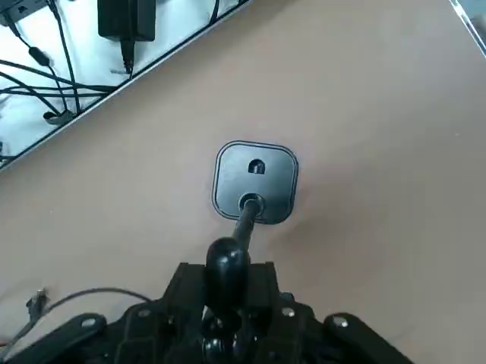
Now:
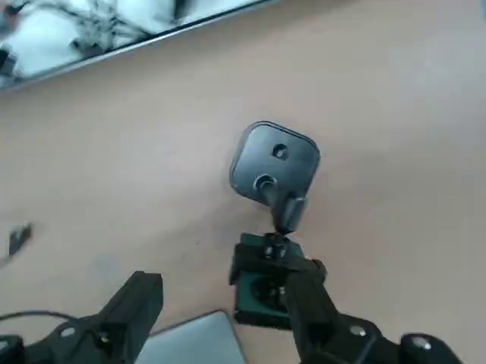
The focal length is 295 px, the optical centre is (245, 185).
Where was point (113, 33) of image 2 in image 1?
[77, 98]
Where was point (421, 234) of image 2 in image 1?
[430, 215]
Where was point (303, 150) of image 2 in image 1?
[279, 159]
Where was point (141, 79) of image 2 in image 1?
[112, 131]
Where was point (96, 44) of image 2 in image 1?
[66, 110]
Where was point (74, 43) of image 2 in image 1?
[48, 115]
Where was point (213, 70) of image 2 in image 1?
[175, 105]
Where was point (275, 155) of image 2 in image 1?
[252, 171]
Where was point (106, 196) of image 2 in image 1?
[105, 247]
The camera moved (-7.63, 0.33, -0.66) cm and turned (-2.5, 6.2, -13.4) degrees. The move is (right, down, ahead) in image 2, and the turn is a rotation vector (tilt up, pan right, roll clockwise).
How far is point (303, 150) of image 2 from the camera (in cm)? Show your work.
In image 1: (279, 159)
Lens distortion: small
Corrected for the turn = (279, 159) rotated by (2.5, -6.2, 13.4) degrees = (254, 151)
Parallax in x = 254 - 303 = -49 px
Pixels from centre = 254 - 245 = 9 px
Depth = (focal length × move right - pixels from centre × move ahead) / parallax = (295 × (-7.63) - 9 × (-0.66)) / (-49) = (-2250.85 - (-5.94)) / (-49) = -2244.91 / (-49) = 45.8 cm
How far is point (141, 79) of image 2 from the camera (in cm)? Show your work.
In image 1: (112, 131)
Lens distortion: small
Corrected for the turn = (112, 131) rotated by (2.5, -6.2, 13.4) degrees = (89, 79)
Parallax in x = 89 - 141 = -52 px
Pixels from centre = 89 - 245 = -156 px
Depth = (focal length × move right - pixels from centre × move ahead) / parallax = (295 × (-7.63) - (-156) × (-0.66)) / (-52) = (-2250.85 - 102.96) / (-52) = -2353.81 / (-52) = 45.3 cm
